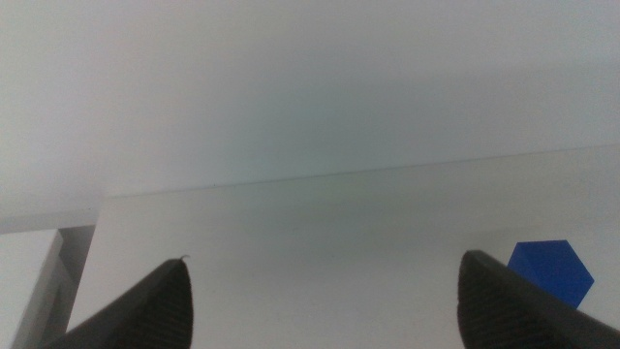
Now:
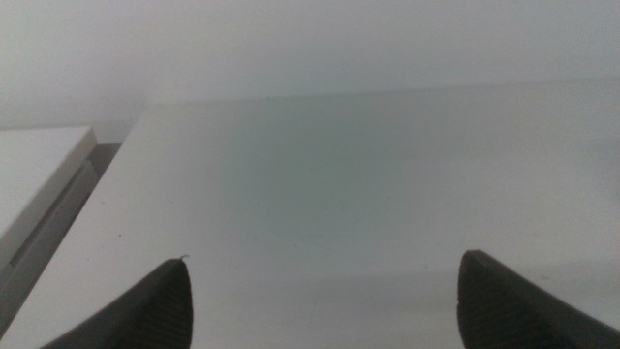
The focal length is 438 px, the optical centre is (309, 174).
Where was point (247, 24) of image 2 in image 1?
[193, 133]
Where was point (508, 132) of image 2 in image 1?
[410, 223]
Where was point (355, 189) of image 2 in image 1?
[289, 296]
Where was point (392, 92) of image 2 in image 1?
[322, 175]
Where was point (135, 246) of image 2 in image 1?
out of view
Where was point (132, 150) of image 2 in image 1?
[99, 258]
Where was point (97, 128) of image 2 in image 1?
[60, 217]
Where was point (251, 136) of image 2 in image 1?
[203, 235]
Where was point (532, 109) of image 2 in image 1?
[431, 193]
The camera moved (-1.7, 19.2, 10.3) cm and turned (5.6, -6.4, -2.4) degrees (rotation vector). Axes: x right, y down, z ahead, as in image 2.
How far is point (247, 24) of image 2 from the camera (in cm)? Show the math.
Same point in image 1: (193, 133)
Lens distortion: small
With the camera's turn undone = (193, 133) rotated by (-5.6, 6.4, 2.4) degrees = (245, 173)
Shift in y = 173 − 24 = 149 px
Pixels from centre = 173 − 174 = -1 px
Depth = (focal length × move down − pixels from centre × move ahead) ÷ shift = (438 × 19.2 − (-1) × 10.3) ÷ 149 = (8409.6 − (-10.3)) ÷ 149 = 8419.9 ÷ 149 = 56.5 cm
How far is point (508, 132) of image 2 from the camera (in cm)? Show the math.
Same point in image 1: (410, 223)
Lens distortion: small
With the camera's turn undone = (410, 223) rotated by (-5.6, 6.4, 2.4) degrees = (462, 275)
Shift in y = 275 − 132 = 143 px
Pixels from centre = 275 − 174 = 101 px
Depth = (focal length × move down − pixels from centre × move ahead) ÷ shift = (438 × 19.2 − 101 × 10.3) ÷ 143 = (8409.6 − 1040.3) ÷ 143 = 7369.3 ÷ 143 = 51.5 cm
